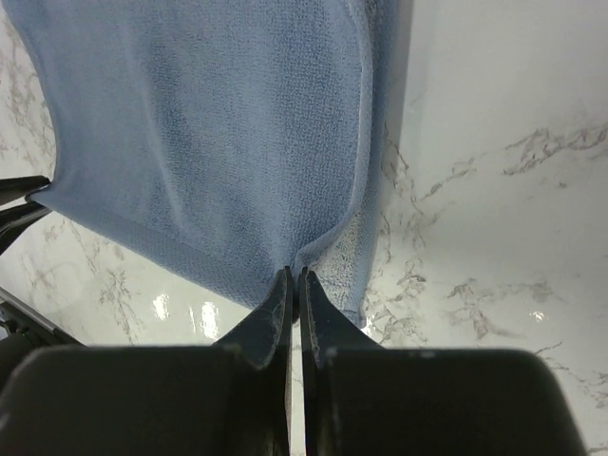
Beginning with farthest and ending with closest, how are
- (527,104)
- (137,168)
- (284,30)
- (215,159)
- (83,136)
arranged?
(83,136), (137,168), (215,159), (284,30), (527,104)

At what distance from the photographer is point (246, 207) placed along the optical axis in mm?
192

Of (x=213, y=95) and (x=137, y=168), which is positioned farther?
(x=137, y=168)

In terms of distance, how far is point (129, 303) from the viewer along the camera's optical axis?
332 millimetres

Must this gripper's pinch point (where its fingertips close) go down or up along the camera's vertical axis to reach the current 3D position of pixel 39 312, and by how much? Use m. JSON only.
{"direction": "down", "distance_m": 0.091}

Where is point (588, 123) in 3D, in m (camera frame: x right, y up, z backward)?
(0.088, 0.033, -0.113)

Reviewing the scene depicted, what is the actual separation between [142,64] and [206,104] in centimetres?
4.9

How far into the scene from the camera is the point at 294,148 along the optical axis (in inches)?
6.44

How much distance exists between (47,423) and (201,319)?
25.6cm

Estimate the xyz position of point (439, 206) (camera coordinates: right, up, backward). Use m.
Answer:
(0.055, 0.009, -0.148)

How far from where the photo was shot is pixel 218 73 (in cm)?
17.5

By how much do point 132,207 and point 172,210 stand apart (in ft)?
0.144

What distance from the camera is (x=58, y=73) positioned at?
0.249m

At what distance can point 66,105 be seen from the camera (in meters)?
0.256

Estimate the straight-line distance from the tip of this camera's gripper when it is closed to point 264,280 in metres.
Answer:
0.052

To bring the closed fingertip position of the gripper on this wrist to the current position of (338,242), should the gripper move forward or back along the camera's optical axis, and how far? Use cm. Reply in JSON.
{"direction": "forward", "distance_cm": 2.2}

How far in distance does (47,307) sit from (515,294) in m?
0.526

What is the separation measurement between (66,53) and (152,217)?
11.9 centimetres

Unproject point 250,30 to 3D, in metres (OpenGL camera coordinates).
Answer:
(-0.022, 0.085, -0.158)

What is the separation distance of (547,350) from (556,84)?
10.0 centimetres

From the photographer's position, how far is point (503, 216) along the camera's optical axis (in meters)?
0.136

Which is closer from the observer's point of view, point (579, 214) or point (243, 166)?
point (579, 214)

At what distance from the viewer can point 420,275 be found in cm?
16.3

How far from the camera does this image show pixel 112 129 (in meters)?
0.236

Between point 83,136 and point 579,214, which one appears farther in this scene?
point 83,136

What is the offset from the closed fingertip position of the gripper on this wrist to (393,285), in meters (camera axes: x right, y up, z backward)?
(0.045, -0.006, -0.024)

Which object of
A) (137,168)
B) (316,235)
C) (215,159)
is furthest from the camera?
(137,168)
